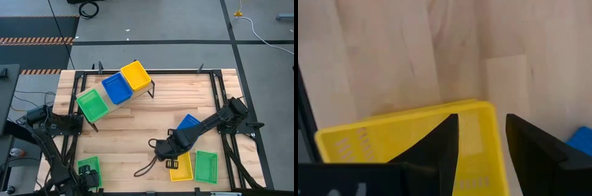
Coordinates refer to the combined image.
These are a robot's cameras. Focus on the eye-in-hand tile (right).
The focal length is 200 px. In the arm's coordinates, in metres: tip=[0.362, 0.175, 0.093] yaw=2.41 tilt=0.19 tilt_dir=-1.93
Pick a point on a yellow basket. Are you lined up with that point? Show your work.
Yellow basket: pixel (413, 135)
Going straight down, the gripper lands at: (482, 87)
Error right in the image ≈ -0.075 m
Error up in the image ≈ -0.055 m
Image right, in the arm's axes = (cos(yaw), sin(yaw)) = (cos(2.41), sin(2.41)) = (-0.744, 0.668)
Image up, in the arm's axes = (-sin(yaw), cos(yaw)) = (-0.668, -0.744)
Move = error right × image right + error up × image up = -0.075 × (-0.744, 0.668) + (-0.055) × (-0.668, -0.744) = (0.093, -0.009) m
New position = tip + move = (0.362, 0.175) + (0.093, -0.009) = (0.455, 0.166) m
Length of the move = √(0.093² + (-0.009)²) = 0.093 m
Lined up (within 0.02 m)? 0.093 ≥ 0.02, so no
